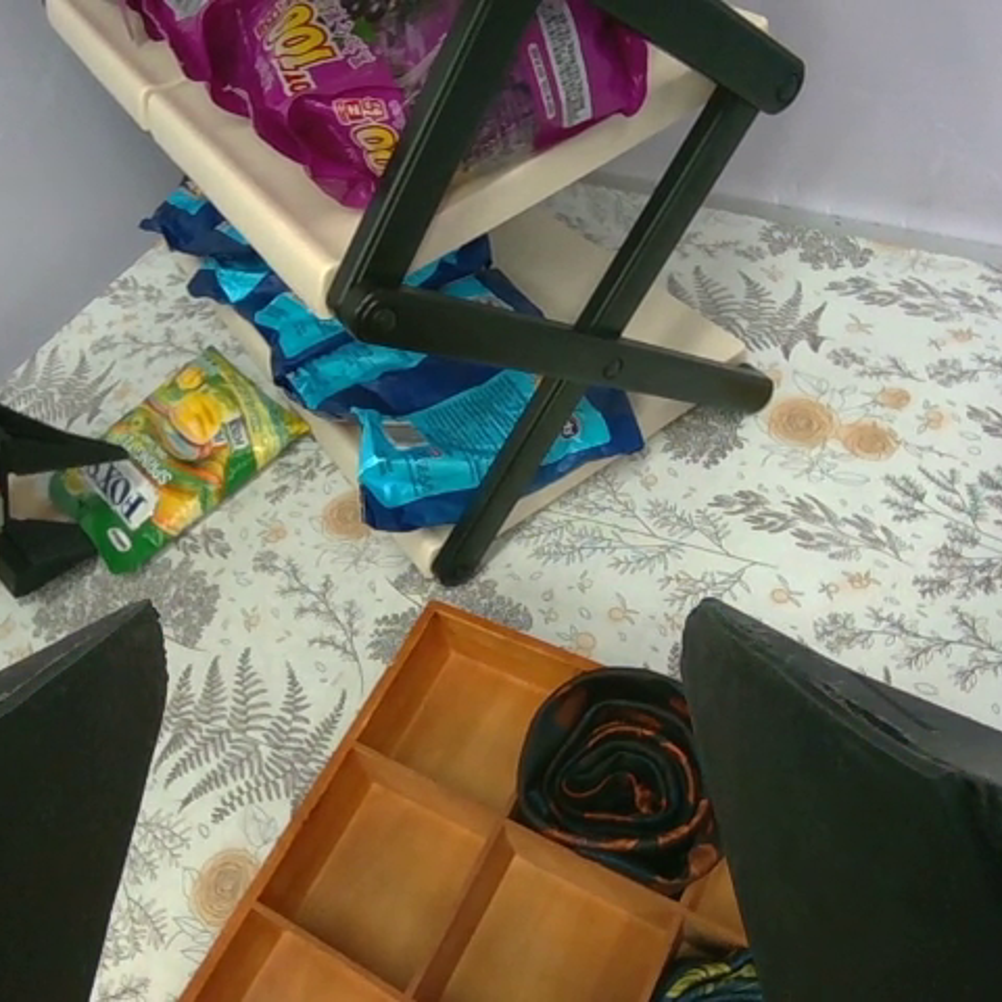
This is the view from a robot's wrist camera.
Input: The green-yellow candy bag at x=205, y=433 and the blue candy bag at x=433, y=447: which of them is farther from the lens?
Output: The green-yellow candy bag is further.
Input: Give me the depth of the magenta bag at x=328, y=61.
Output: About 37.0 cm.
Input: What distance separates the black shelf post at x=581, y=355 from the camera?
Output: It's roughly 44.7 cm from the lens.
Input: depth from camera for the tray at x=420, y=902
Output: The depth is 43.1 cm.
